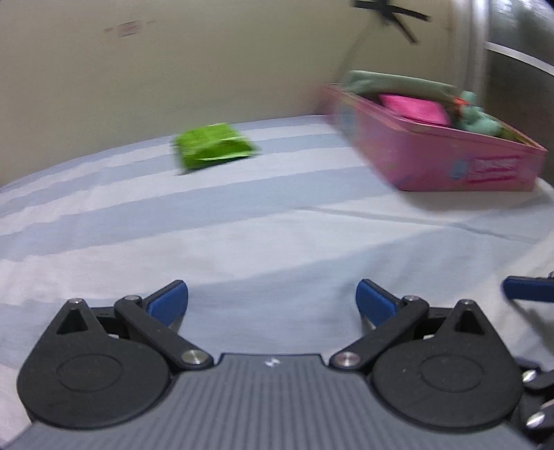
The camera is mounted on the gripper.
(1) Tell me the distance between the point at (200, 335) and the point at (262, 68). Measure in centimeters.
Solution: 44.2 centimeters
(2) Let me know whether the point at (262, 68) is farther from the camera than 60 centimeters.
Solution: no
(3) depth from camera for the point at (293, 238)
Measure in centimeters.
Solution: 19.1 centimeters
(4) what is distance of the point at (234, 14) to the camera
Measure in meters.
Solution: 0.333 meters
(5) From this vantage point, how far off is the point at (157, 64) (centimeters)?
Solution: 35.0 centimeters
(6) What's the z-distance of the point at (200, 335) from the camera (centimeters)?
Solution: 13.2 centimeters
